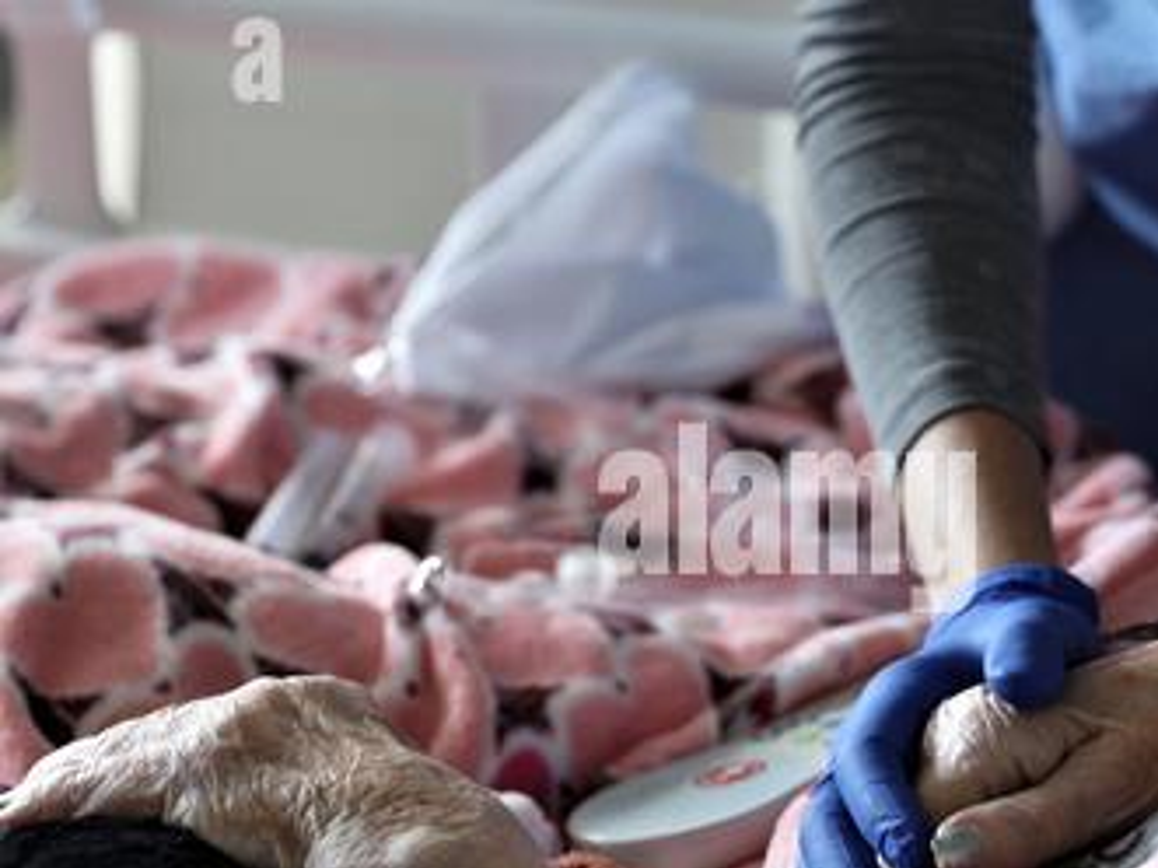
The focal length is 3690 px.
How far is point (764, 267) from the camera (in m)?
2.242
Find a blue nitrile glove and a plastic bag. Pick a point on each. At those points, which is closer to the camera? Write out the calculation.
Blue nitrile glove: at (897, 712), depth ≈ 142.1 cm
Plastic bag: at (599, 264), depth ≈ 215.8 cm
Depths: 142.1 < 215.8
Answer: blue nitrile glove
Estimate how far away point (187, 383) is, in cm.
204.5
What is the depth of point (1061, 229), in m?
2.173
